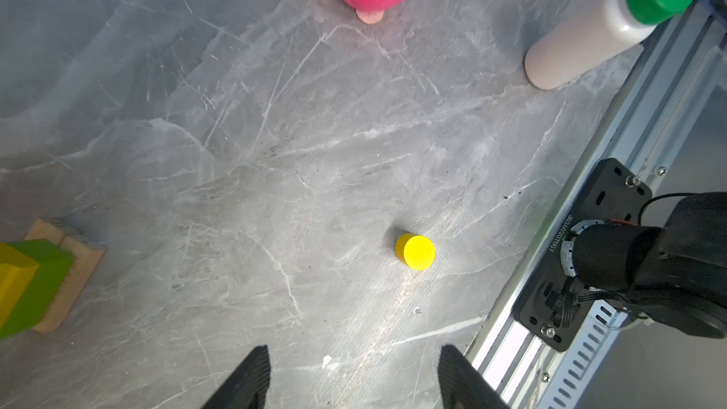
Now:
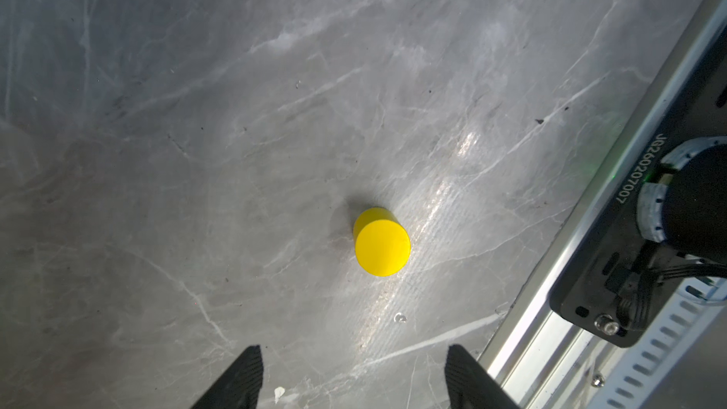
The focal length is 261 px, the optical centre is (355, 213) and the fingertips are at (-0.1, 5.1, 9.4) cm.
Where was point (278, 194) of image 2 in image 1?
[353, 216]
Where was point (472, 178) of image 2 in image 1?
[467, 224]
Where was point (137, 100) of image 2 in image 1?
[285, 149]
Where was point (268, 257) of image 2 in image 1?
[340, 255]
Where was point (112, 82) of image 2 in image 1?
[273, 137]
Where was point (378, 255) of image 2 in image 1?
[418, 258]
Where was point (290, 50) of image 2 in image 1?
[375, 138]
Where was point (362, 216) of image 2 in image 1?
[403, 236]
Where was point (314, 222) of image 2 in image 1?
[372, 236]
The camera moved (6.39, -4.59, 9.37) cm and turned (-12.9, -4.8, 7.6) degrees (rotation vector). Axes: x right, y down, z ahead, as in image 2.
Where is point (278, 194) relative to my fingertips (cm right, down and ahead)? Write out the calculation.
Same point in image 1: (353, 216)
Lens distortion: small
Without the rotation = (353, 216) rotated by (12.9, 4.8, -7.6) degrees = (372, 155)
Parallax in x = 372 - 278 = 94 px
Pixels from centre = 372 - 355 = 17 px
Depth = (focal length · move right - pixels from centre · move ahead) / parallax = (261 · 6.39 - 17 · 9.37) / 94 = (1667.79 - 159.29) / 94 = 1508.5 / 94 = 16.0 cm
Right of the camera = (x - centre x) · depth / focal length = (278 - 355) · 16.0 / 261 = -4.7 cm
Down from the camera = (y - centre y) · depth / focal length = (194 - 213) · 16.0 / 261 = -1.2 cm
Offset = (right, down, depth) - fingertips = (-4.7, -1.2, 16.0) - (-0.1, 5.1, 9.4) = (-4.6, -6.3, 6.6) cm
If I closed now, would that point be between the fingertips? no
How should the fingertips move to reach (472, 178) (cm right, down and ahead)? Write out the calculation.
Same point in image 1: (467, 224)
Lens distortion: small, but non-square pixels can throw off triangulation
Depth by eye ≈ 16.4 cm
Right of the camera ≈ 7.4 cm
Down from the camera ≈ -2.0 cm
Offset = (right, down, depth) - fingertips = (7.4, -2.0, 16.4) - (-0.1, 5.1, 9.4) = (7.5, -7.1, 7.0) cm
If I closed now, would that point be between the fingertips? no
